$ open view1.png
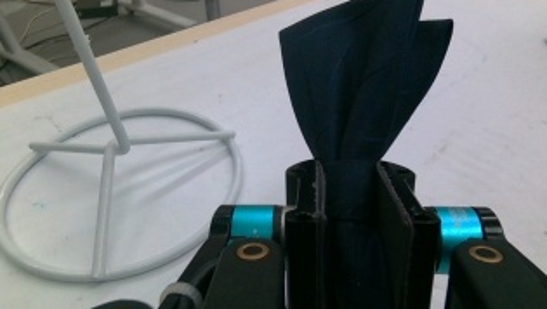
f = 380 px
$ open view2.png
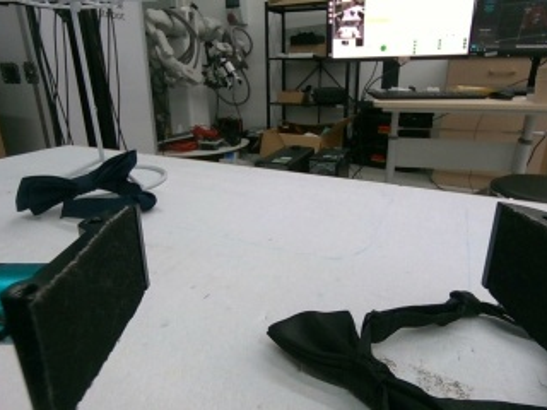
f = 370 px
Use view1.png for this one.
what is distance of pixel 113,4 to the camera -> 197.3 cm.
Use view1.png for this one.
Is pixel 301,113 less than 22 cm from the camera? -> Yes.
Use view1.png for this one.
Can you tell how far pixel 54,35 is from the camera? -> 182.5 cm.
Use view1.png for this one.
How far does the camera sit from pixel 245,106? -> 29.1 cm.
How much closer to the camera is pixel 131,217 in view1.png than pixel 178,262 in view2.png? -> 5.5 cm.
